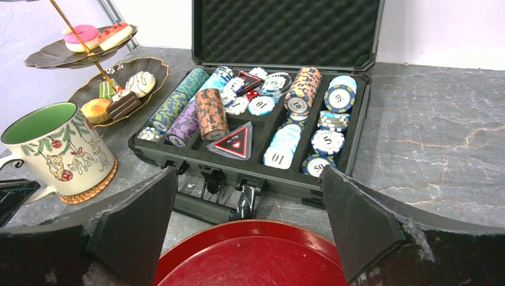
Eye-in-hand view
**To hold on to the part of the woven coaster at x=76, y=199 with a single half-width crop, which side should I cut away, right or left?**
Right.

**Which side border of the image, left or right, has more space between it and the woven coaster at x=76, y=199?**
Right.

